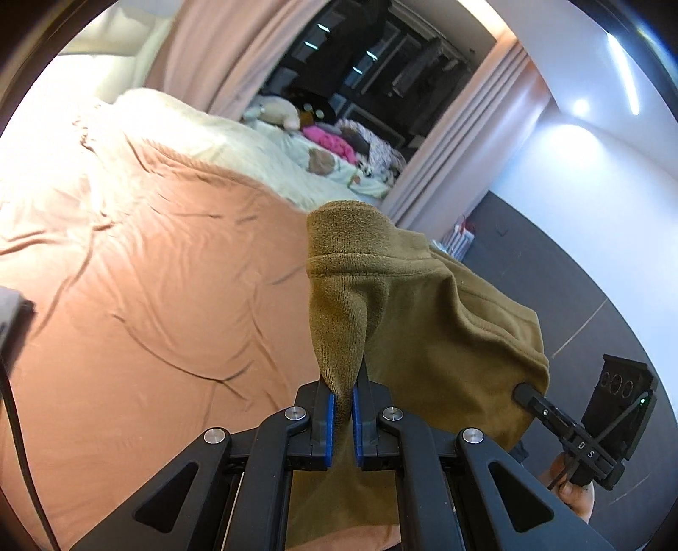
Which is nearer in depth, point (309, 135) or the wrinkled orange-brown cover seen at (161, 271)? wrinkled orange-brown cover seen at (161, 271)
dist point (268, 142) to the wrinkled orange-brown cover seen at (161, 271)? Report lengths in centimetres. A rough figure will do. Just the number. 99
Where along the depth axis is point (382, 119), counting from the camera? Report lengths in centimetres. A rough figure will do. Just the number. 211
I'm trying to tell which is farther from the camera, point (268, 142) or point (147, 122). point (268, 142)
Check whether point (442, 196) lies at a greater depth than point (252, 210). Reply YES or NO. YES
Work out how far point (365, 137) is from the camera's viewpoint. Report lengths in centimetres. A rough figure will do. Just the number. 167
